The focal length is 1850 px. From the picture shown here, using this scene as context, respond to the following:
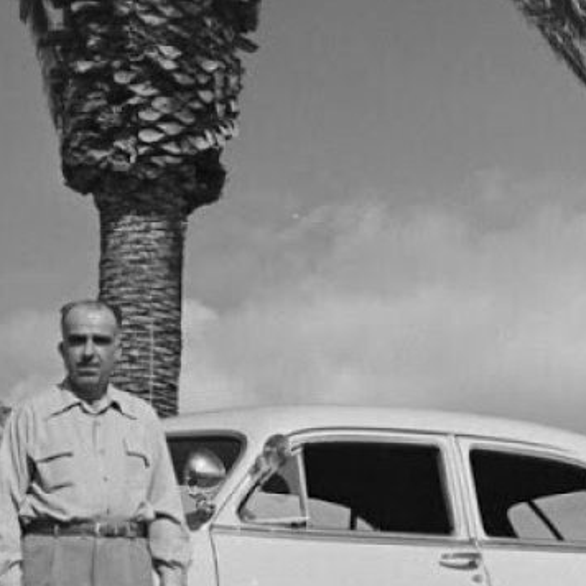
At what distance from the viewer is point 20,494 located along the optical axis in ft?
16.4

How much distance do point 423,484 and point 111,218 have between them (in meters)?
3.63

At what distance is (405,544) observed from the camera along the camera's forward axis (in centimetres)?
603

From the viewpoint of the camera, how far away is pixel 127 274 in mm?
9396

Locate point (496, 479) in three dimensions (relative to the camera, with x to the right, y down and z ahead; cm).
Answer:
(71, 65, 648)

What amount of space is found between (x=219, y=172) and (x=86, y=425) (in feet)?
15.9

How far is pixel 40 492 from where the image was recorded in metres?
4.99

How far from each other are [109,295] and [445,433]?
11.2 ft

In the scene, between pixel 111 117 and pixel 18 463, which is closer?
pixel 18 463

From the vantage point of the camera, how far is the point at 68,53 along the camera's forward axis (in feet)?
32.0

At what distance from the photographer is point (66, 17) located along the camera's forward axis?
973cm

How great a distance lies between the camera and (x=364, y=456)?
626cm

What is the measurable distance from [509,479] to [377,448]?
551 millimetres

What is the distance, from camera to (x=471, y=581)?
20.1 ft

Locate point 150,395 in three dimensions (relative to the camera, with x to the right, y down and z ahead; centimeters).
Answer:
(-72, 52, 933)

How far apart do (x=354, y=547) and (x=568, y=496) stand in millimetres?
1156

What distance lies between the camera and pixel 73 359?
510cm

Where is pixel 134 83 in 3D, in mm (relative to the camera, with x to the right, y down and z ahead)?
(-817, -1078, 9503)

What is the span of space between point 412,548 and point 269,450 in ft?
1.94
